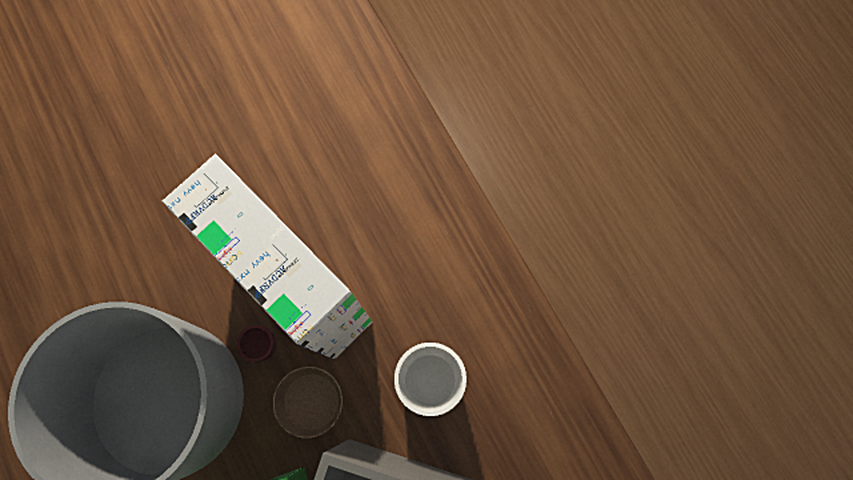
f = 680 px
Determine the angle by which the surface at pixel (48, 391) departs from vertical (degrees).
roughly 2 deg

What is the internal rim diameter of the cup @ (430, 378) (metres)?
roughly 0.05 m

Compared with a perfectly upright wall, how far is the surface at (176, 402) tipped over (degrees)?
roughly 90 deg

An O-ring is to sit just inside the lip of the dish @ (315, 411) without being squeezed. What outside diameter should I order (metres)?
roughly 0.06 m

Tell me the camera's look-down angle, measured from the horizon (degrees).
roughly 77 deg

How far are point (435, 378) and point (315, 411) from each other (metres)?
roughly 0.11 m

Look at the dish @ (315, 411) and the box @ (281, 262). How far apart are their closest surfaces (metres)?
roughly 0.01 m

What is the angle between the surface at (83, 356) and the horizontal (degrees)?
roughly 88 deg

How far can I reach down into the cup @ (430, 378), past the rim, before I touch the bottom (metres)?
roughly 0.05 m

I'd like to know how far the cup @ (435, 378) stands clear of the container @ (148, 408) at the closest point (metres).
roughly 0.13 m

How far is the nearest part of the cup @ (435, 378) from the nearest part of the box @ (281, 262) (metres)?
roughly 0.04 m

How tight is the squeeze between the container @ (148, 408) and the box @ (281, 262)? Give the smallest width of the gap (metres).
roughly 0.06 m

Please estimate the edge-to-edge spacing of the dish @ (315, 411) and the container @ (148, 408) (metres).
roughly 0.03 m

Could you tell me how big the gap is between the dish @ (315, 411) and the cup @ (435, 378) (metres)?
roughly 0.05 m

